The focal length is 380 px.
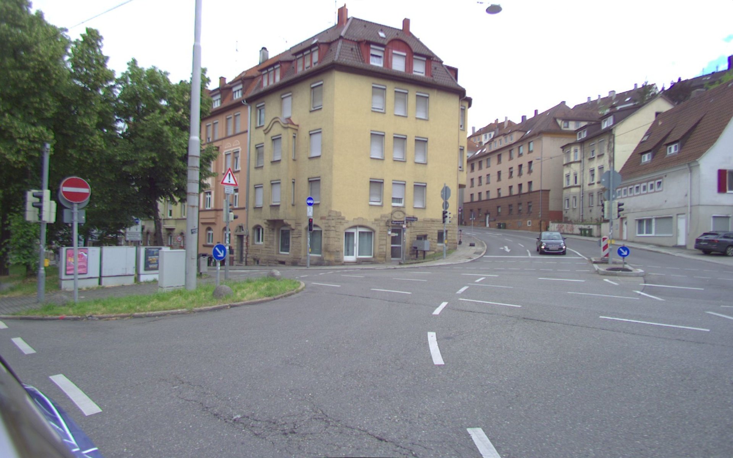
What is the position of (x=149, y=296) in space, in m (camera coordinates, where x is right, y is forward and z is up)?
(-6.59, 11.90, -2.09)

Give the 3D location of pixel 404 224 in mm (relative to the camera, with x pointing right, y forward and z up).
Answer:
(2673, 23264, 199)

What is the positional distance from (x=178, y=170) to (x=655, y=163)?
119 feet

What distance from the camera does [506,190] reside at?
63.0 meters

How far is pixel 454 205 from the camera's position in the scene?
28903mm

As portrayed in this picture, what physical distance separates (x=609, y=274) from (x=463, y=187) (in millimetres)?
18349

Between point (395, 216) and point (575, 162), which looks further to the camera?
point (575, 162)

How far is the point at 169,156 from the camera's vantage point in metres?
17.5

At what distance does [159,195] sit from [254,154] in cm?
1353

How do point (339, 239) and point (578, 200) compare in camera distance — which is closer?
point (339, 239)

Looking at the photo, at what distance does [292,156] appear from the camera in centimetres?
2765

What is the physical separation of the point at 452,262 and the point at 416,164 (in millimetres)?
8093

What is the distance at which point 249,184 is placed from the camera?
31.6 m

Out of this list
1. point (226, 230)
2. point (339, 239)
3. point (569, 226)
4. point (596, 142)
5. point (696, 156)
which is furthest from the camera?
point (569, 226)

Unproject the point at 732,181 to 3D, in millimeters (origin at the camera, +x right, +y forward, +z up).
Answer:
(25920, 26546, 3168)

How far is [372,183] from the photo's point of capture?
26541 mm

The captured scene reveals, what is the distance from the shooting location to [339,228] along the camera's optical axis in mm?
25365

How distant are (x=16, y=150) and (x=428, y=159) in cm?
2267

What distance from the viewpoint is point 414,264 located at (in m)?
23.7

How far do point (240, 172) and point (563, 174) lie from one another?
40289mm

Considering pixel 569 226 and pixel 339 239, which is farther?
pixel 569 226

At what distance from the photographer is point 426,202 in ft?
91.8

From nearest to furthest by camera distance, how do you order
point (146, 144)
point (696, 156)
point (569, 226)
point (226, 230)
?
point (146, 144), point (696, 156), point (226, 230), point (569, 226)
